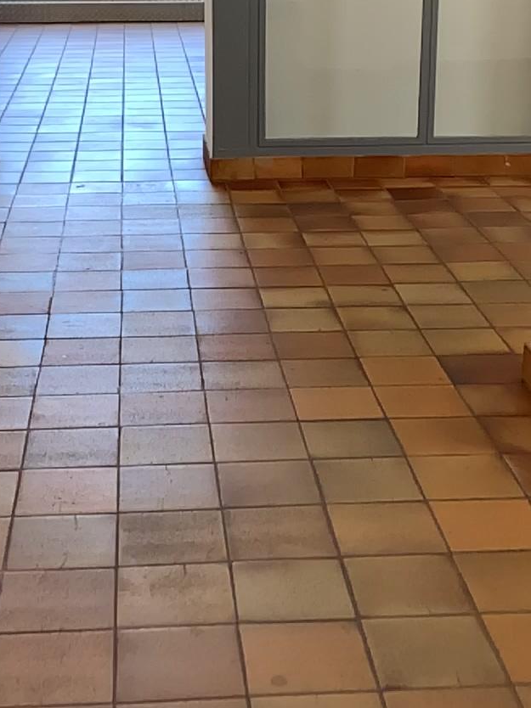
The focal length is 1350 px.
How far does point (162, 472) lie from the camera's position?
3.51m

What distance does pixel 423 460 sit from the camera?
360cm

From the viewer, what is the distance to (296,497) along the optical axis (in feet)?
11.1

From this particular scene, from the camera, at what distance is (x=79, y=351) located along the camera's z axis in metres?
4.25

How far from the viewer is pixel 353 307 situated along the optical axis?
4683mm

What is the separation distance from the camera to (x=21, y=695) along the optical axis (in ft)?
8.64
